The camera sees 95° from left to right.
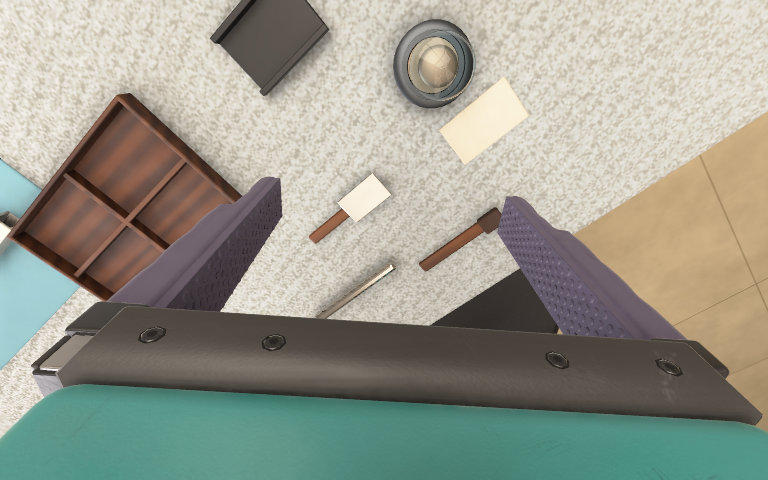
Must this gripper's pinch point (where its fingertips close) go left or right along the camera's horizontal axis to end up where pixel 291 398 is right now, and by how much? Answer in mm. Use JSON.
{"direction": "left", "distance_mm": 21}

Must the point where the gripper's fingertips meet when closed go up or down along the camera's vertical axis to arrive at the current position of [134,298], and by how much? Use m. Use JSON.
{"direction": "down", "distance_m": 0.036}

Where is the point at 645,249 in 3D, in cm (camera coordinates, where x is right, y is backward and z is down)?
(97.4, -131.5, 3.5)

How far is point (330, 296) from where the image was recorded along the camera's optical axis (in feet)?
1.575

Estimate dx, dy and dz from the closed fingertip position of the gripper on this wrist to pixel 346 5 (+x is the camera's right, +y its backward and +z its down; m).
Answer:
(-0.040, -0.122, -0.199)

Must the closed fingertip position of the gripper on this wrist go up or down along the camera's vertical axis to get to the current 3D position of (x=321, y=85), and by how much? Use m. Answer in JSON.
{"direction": "up", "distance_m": 0.138}

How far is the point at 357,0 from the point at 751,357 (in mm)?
2193

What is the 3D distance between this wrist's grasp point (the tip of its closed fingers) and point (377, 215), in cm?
21.9

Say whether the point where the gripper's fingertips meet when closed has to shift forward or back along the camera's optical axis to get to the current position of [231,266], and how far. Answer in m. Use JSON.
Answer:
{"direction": "back", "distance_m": 0.069}

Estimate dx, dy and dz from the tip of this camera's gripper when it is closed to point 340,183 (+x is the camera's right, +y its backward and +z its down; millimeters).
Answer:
(-55, -200, -45)

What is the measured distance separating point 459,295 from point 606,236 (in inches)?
42.56

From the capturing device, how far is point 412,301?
484 millimetres

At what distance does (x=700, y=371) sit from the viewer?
0.074 metres

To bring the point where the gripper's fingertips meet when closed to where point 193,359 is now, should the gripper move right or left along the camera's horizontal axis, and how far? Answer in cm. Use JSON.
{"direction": "left", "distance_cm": 4.1}

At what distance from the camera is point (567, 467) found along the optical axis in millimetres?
53

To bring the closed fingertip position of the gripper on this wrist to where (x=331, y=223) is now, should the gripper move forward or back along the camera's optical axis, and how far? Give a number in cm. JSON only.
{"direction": "forward", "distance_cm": 21.7}

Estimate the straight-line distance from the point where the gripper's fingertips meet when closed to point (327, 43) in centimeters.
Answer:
22.7

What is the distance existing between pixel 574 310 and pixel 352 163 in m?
0.309

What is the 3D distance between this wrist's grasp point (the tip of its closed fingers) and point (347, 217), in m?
0.219

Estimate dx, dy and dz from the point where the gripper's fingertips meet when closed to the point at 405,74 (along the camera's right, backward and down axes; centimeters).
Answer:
(1.6, -13.4, -14.0)
